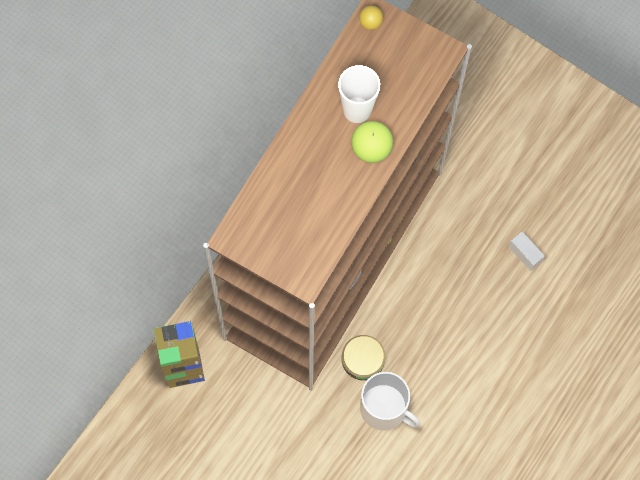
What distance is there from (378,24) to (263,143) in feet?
4.884

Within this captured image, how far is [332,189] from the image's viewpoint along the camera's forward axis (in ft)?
8.610

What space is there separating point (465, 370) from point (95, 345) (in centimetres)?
115.6

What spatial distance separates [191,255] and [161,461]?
100.4cm

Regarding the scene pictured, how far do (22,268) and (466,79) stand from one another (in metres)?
1.305

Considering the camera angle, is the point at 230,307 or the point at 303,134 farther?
the point at 230,307

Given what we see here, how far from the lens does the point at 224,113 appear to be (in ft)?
13.682

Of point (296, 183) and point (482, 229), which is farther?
point (482, 229)

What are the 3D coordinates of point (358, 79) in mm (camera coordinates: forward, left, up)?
(2609, -62, 257)

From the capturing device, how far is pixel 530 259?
10.531 feet

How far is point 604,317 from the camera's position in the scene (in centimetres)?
322.2

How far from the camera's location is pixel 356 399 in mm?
3170

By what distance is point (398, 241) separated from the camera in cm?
325.4

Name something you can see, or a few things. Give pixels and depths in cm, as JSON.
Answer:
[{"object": "mug", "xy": [386, 402], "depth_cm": 316.5}, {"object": "ball", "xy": [371, 17], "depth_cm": 267.2}]

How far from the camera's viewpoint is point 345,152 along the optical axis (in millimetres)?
2643

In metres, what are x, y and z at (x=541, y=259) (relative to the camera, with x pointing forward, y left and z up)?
(3.218, -0.437, -0.039)

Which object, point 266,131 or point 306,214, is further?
point 266,131

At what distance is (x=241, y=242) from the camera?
8.521 feet
